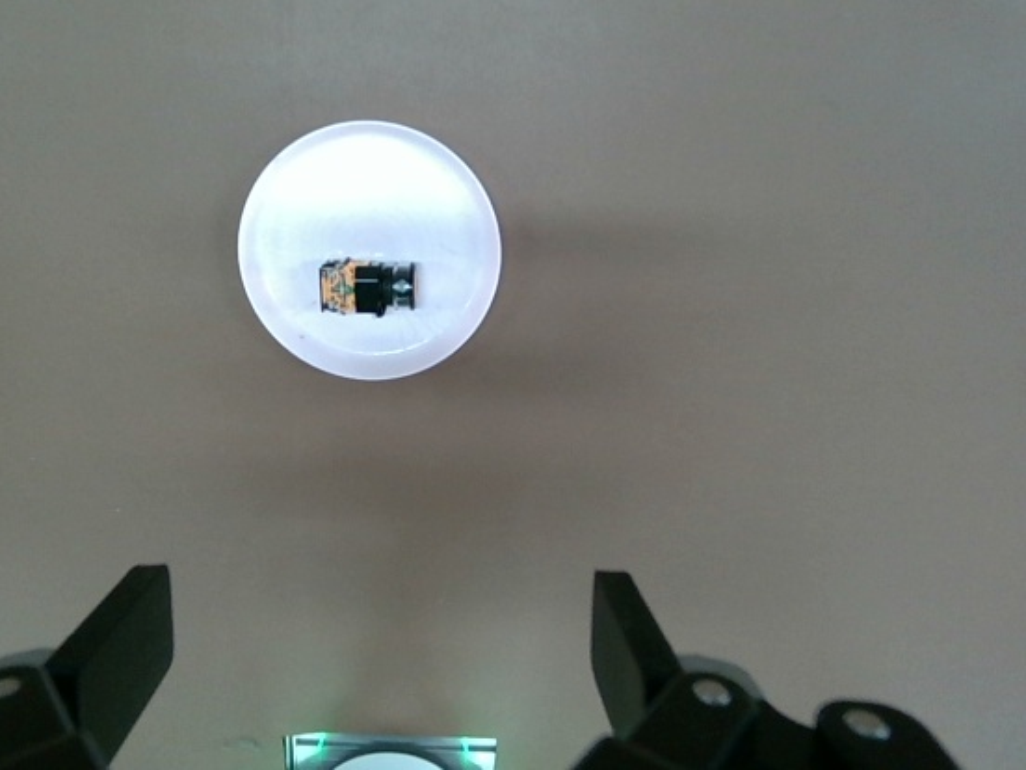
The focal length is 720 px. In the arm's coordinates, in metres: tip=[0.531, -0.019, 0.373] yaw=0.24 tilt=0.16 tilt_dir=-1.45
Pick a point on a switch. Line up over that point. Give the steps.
Switch: pixel (367, 285)
Where the gripper would land: (425, 267)
Error right in the image ~ -0.041 m
Error up in the image ~ -0.007 m
Image right, in the arm's axes = (cos(yaw), sin(yaw)) = (cos(0.24), sin(0.24)) = (0.971, 0.238)
Image up, in the arm's axes = (-sin(yaw), cos(yaw)) = (-0.238, 0.971)
Move = error right * image right + error up * image up = -0.041 * (0.971, 0.238) + (-0.007) * (-0.238, 0.971) = (-0.038, -0.017) m
Target = tip + move = (0.531, -0.019) + (-0.038, -0.017) = (0.493, -0.036) m
Distance to move = sqrt((-0.038)**2 + (-0.017)**2) = 0.042 m
Already lined up (within 0.02 m)? 0.042 >= 0.02, so no
